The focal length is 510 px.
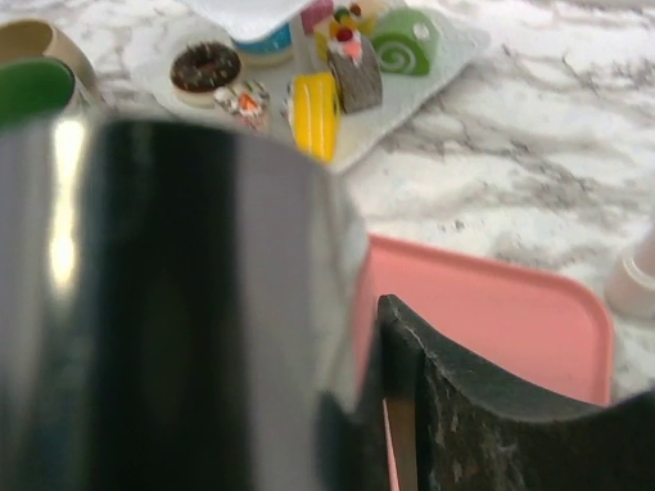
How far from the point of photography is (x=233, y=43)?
490 mm

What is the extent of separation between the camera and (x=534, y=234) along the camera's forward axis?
0.36 m

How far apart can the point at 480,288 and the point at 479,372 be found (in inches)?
10.34

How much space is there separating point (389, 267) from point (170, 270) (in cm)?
28.1

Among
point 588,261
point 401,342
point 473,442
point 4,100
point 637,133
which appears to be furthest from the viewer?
point 637,133

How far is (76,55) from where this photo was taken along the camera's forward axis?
1.419ft

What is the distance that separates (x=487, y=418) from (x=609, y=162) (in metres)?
0.39

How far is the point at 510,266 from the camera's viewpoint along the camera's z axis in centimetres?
33.9

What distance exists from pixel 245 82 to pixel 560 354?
12.24 inches

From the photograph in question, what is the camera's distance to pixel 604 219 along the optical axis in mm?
362

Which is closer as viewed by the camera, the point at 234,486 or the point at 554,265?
the point at 234,486

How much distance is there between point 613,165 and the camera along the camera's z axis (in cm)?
38.6

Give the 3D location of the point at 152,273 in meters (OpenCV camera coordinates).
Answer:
(-0.030, 0.005, 0.084)

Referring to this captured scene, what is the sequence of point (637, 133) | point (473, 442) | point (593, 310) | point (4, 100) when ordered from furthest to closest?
point (637, 133) > point (4, 100) > point (593, 310) > point (473, 442)

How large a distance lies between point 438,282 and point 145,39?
0.42m

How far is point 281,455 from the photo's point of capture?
0.282 feet

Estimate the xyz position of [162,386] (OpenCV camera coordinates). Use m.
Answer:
(-0.026, 0.022, 0.078)

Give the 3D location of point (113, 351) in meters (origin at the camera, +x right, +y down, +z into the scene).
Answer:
(-0.034, 0.017, 0.078)

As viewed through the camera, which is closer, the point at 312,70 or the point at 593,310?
the point at 593,310

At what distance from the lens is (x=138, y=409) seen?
2.96 inches

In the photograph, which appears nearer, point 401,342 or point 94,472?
point 94,472

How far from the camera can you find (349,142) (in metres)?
0.41

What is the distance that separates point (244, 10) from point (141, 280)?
29.4cm
